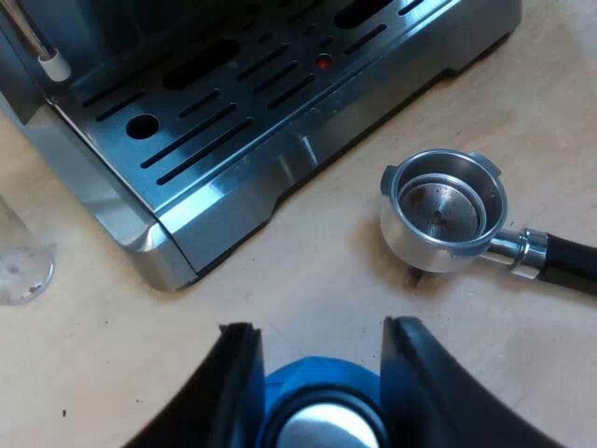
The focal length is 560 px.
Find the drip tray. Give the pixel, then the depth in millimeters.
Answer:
[280,56], 354 millimeters

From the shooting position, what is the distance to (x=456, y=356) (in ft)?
1.02

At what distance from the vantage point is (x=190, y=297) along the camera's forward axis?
1.105ft

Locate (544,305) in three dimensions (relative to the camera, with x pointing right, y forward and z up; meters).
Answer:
(0.134, 0.322, -0.038)

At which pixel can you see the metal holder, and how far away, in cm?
(446, 210), 30.6 cm

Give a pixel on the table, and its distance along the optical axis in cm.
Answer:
(317, 307), 32.9 cm

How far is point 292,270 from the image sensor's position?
13.46 inches

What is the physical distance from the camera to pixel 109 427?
0.30 m

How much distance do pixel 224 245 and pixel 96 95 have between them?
121 mm

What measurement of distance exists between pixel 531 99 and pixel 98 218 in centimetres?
29.7

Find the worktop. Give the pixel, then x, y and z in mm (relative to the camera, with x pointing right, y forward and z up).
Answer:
(307, 280), at (1, 338, -25)

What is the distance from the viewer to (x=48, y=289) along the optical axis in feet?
1.13

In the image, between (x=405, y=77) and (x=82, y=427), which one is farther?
(x=405, y=77)

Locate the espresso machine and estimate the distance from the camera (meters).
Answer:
(233, 187), 0.311 meters

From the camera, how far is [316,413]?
3.92 inches

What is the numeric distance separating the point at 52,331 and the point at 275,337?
130mm

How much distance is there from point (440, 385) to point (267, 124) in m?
0.26

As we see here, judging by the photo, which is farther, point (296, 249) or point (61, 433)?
point (296, 249)

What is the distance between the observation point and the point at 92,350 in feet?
1.06

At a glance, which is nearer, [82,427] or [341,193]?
[82,427]

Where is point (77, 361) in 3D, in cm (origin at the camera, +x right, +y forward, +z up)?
(-12.8, 32.1, -7.0)

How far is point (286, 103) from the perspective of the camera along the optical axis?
0.33 meters
